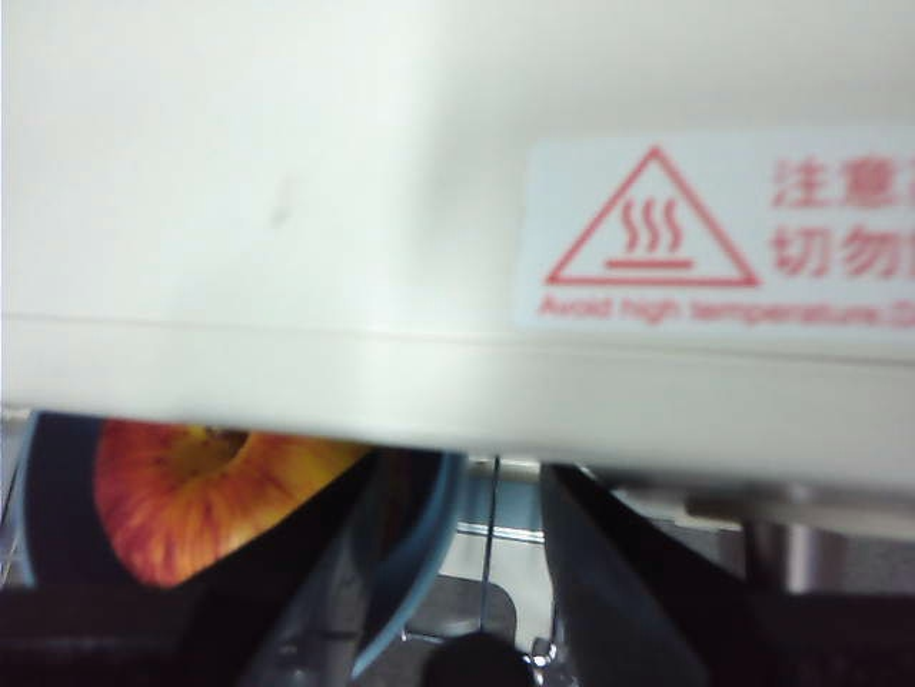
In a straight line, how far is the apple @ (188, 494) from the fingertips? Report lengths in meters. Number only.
0.066
